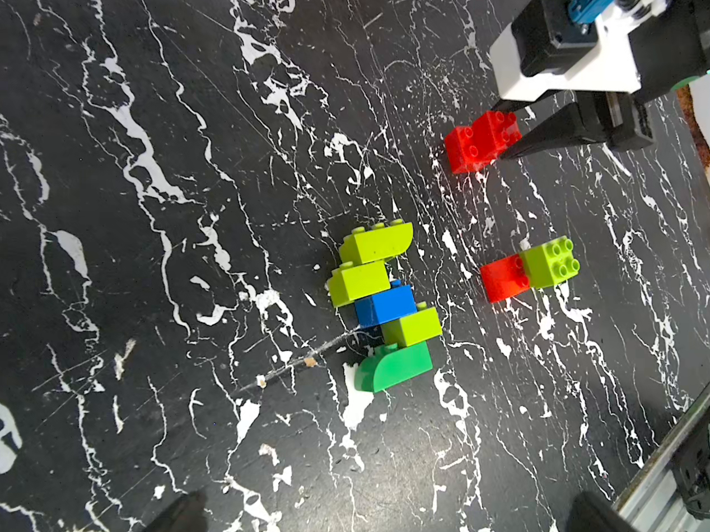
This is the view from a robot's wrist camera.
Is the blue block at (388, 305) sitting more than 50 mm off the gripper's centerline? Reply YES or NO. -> NO
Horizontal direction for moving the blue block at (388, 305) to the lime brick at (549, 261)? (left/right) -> right
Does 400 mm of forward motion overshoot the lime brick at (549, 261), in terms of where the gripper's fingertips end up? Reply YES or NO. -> YES
